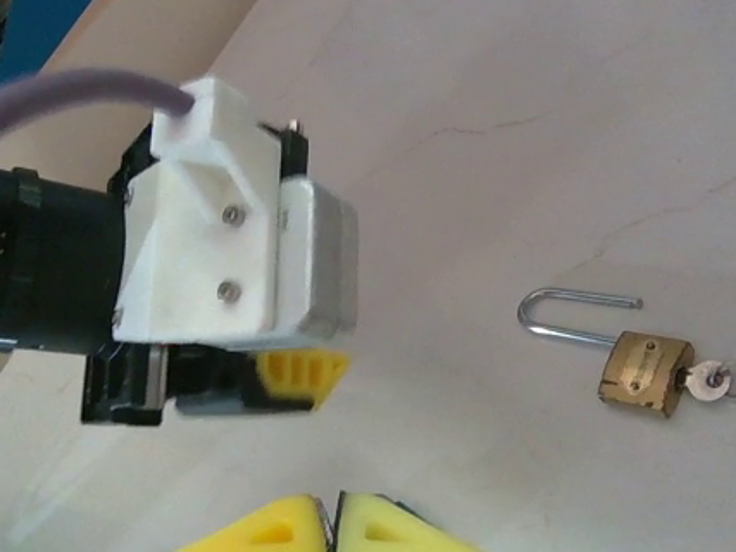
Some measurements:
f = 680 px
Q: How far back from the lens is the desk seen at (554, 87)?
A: 0.392 meters
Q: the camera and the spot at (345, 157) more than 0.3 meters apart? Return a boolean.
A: True
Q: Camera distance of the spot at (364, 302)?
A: 0.392 meters
